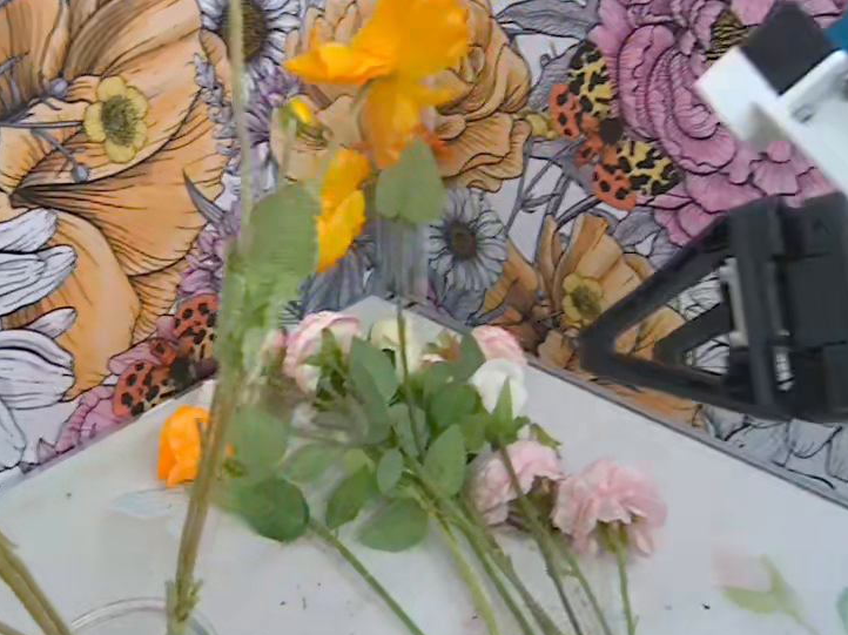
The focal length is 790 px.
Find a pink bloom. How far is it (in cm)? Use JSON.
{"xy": [607, 502], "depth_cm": 55.3}
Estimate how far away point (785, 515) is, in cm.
63.3
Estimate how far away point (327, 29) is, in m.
0.80
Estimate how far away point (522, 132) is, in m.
0.83
